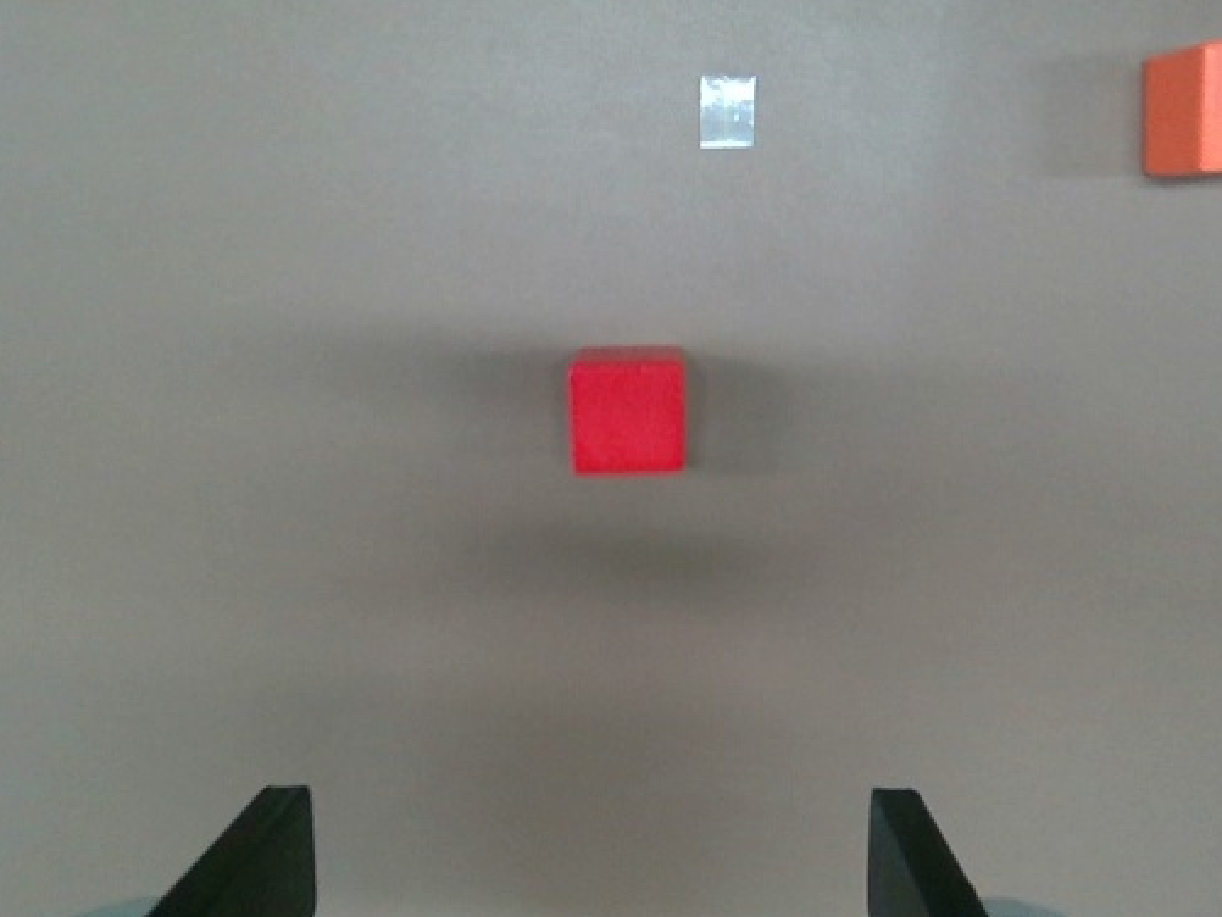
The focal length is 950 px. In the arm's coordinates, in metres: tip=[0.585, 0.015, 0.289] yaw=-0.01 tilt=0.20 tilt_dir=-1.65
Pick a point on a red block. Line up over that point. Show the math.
Red block: pixel (628, 388)
Spot straight below the gripper: (636, 434)
Gap right in the image ~ -0.003 m
Gap up in the image ~ 0.020 m
Image right, in the arm's axes = (cos(yaw), sin(yaw)) = (cos(-0.01), sin(-0.01)) = (1.000, -0.010)
Image up, in the arm's axes = (-sin(yaw), cos(yaw)) = (0.010, 1.000)
Move = gap right * image right + gap up * image up = -0.003 * (1.000, -0.010) + 0.020 * (0.010, 1.000) = (-0.003, 0.020) m
Target = tip + move = (0.585, 0.015) + (-0.003, 0.020) = (0.582, 0.035) m
Length of the move = sqrt((-0.003)**2 + 0.020**2) = 0.02022 m
Lined up to begin with (within 0.02 m)? 0.02022 >= 0.02, so no
